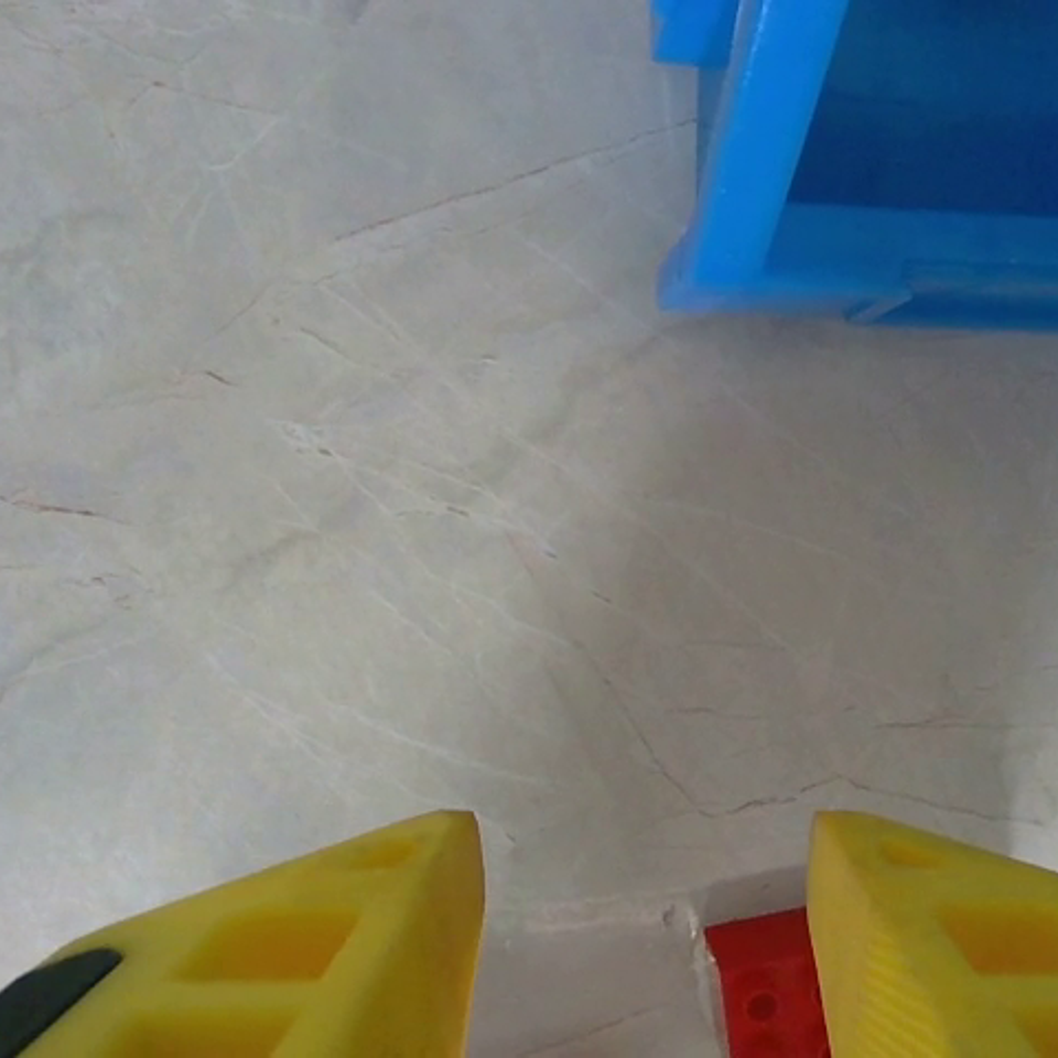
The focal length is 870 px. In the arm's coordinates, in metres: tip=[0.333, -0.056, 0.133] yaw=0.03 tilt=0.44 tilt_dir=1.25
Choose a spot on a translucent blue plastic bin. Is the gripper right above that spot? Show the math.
Translucent blue plastic bin: pixel (955, 164)
Where the gripper would land: (563, 663)
Error right in the picture ≈ 0.096 m
Error up in the picture ≈ 0.119 m
Picture right, in the arm's axes = (cos(yaw), sin(yaw)) = (cos(0.03), sin(0.03)) = (1.000, 0.030)
Picture up, in the arm's axes = (-sin(yaw), cos(yaw)) = (-0.030, 1.000)
Move = error right × picture right + error up × picture up = 0.096 × (1.000, 0.030) + 0.119 × (-0.030, 1.000) = (0.092, 0.122) m
Goal = tip + move = (0.333, -0.056) + (0.092, 0.122) = (0.425, 0.066) m
Length of the move = √(0.092² + 0.122²) = 0.153 m
Lined up (within 0.02 m)? 0.153 ≥ 0.02, so no
